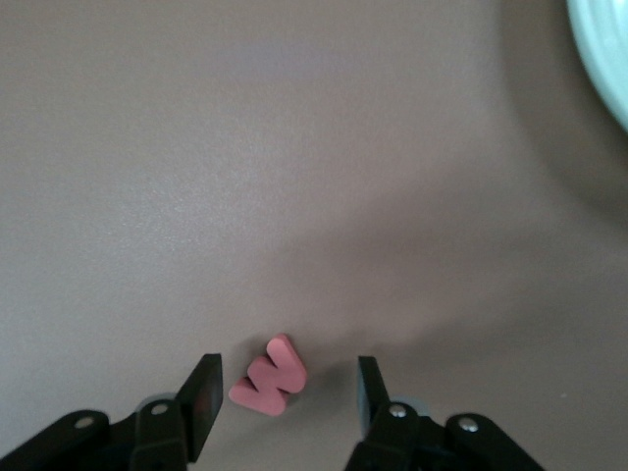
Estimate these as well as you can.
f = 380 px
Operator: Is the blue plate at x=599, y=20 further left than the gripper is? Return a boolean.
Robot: false
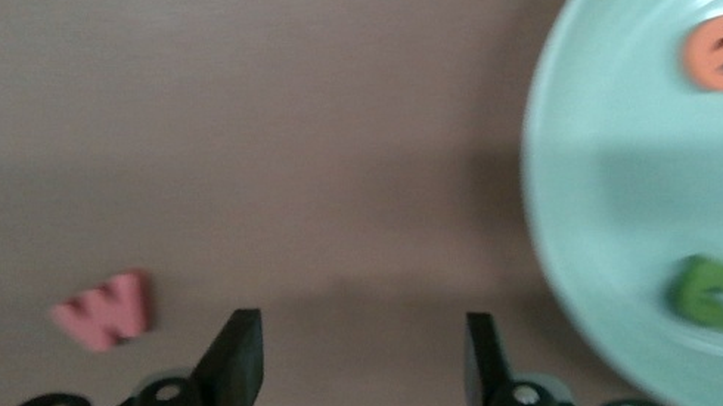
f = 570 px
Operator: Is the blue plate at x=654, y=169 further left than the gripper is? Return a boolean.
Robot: false
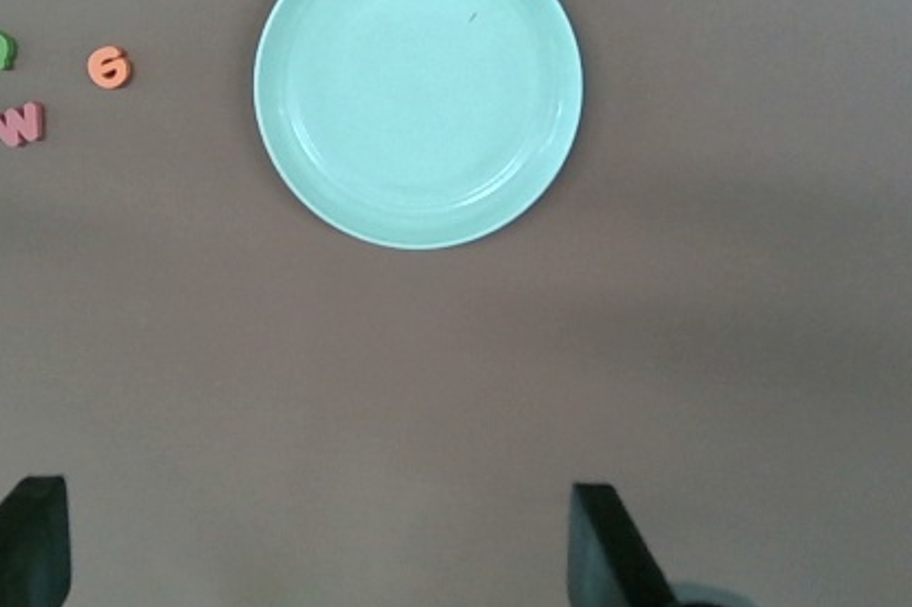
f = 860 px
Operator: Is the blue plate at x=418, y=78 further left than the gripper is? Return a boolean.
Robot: false
